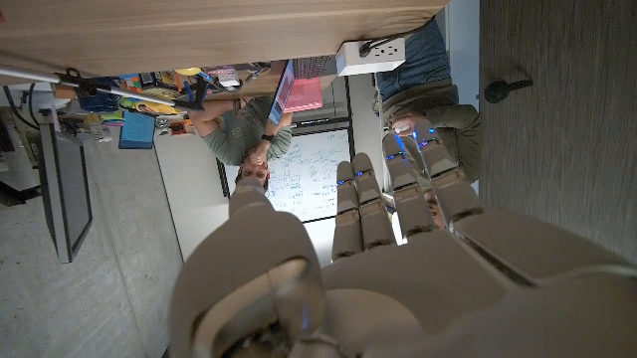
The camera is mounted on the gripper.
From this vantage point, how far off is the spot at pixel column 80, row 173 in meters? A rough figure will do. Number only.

1.0

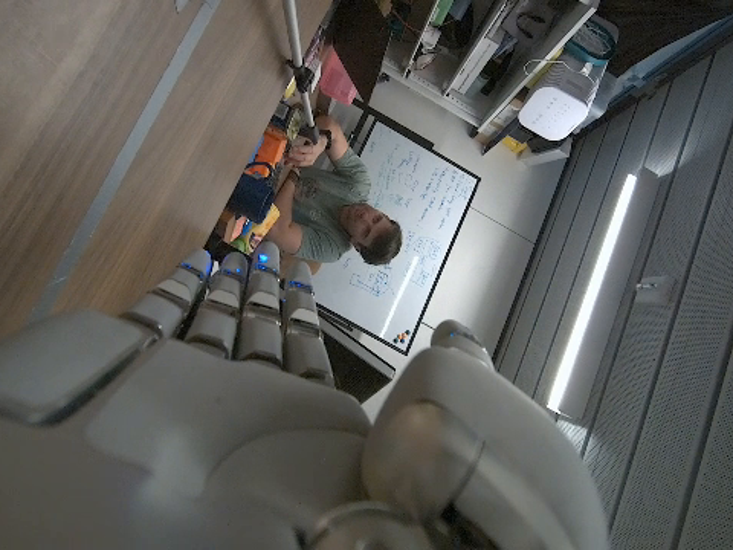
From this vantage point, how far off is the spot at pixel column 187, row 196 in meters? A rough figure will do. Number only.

0.4

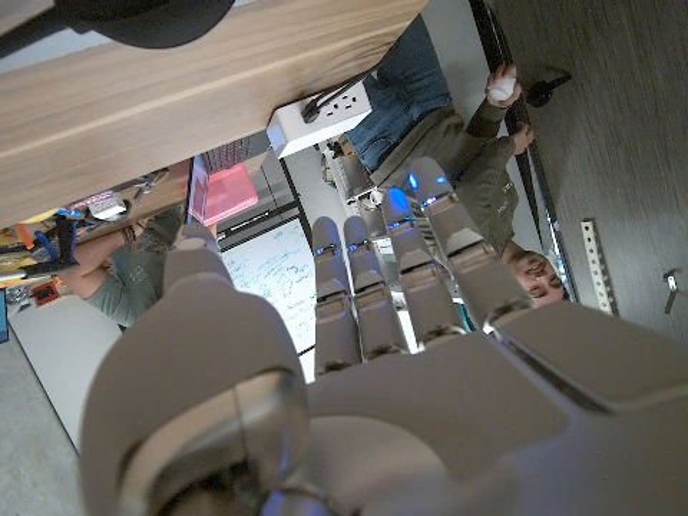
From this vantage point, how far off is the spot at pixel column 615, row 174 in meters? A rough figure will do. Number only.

1.3

